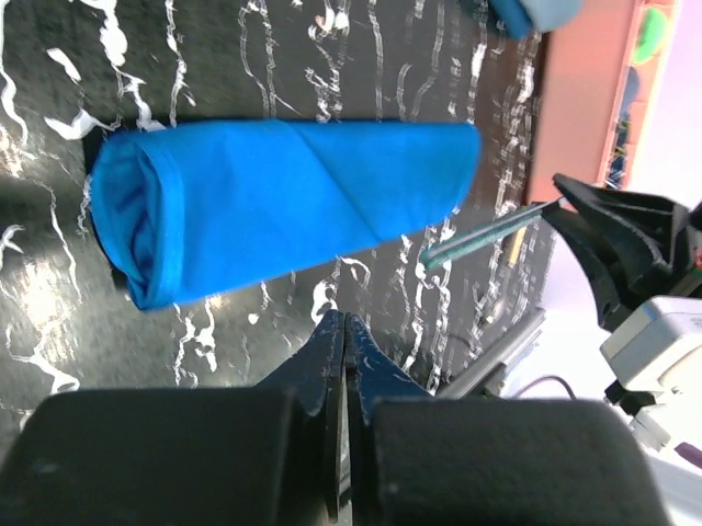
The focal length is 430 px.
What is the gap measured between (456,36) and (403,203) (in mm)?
147

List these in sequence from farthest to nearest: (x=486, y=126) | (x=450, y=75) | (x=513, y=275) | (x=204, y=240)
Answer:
1. (x=513, y=275)
2. (x=486, y=126)
3. (x=450, y=75)
4. (x=204, y=240)

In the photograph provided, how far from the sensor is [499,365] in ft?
2.180

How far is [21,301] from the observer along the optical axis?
0.158 meters

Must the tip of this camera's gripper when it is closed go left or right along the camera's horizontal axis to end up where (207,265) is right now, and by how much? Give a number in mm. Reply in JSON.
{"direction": "left", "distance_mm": 62}

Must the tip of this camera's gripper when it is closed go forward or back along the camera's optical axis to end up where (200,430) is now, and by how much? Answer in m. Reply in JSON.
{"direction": "back", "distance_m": 0.116}

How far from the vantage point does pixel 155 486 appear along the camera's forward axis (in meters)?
0.030

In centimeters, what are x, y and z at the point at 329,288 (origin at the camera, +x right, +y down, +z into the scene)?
(-1.6, 1.5, 29.7)

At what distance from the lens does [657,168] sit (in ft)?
2.121

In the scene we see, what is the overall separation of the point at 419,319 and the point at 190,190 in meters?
0.293

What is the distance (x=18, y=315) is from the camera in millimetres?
158

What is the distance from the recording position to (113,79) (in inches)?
6.32

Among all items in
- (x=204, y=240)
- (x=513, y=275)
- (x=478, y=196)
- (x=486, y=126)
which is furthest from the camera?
(x=513, y=275)

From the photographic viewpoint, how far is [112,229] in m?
0.169

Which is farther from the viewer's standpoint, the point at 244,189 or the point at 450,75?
the point at 450,75

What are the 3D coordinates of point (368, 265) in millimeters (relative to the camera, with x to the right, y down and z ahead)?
(12, -1, 324)

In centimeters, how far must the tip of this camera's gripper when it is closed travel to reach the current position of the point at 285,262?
9.1

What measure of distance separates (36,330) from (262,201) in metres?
0.105

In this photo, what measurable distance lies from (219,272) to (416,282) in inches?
9.03

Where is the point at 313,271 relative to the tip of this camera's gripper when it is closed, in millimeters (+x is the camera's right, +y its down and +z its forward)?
(-24, -17, 130)

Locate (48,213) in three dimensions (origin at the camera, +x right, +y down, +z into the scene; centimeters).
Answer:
(-11.3, -2.0, 15.7)

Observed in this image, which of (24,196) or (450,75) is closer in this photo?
(24,196)

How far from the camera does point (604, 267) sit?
25.5cm

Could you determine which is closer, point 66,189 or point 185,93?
point 66,189

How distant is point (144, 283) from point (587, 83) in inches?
18.95

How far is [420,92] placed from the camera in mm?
314

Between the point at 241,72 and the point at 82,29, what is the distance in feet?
0.221
